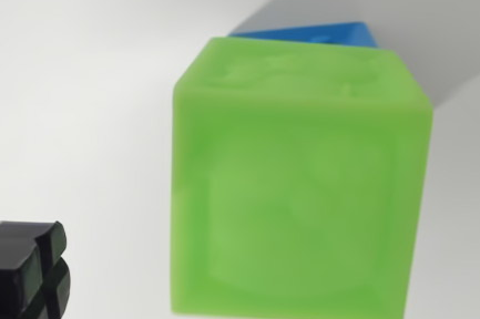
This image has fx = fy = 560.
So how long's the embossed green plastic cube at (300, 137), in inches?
Roughly 3.0 inches

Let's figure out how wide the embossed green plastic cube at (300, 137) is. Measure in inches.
Roughly 2.1 inches

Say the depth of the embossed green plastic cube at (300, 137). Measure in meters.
Roughly 0.118 meters

